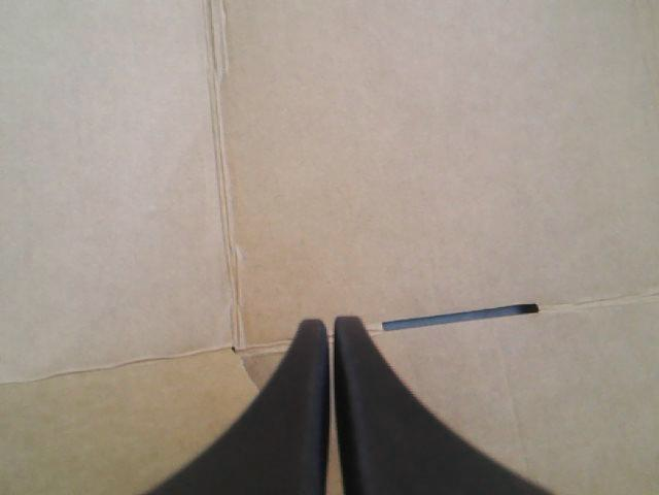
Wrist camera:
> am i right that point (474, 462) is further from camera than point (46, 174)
no
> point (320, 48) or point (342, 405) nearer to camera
point (342, 405)
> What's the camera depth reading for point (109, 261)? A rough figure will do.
22 centimeters
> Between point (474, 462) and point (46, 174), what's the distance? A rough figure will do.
22 centimeters
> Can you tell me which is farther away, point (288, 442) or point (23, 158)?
point (23, 158)
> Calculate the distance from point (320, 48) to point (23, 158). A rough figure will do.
15 centimeters
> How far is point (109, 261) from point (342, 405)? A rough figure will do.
16 centimeters
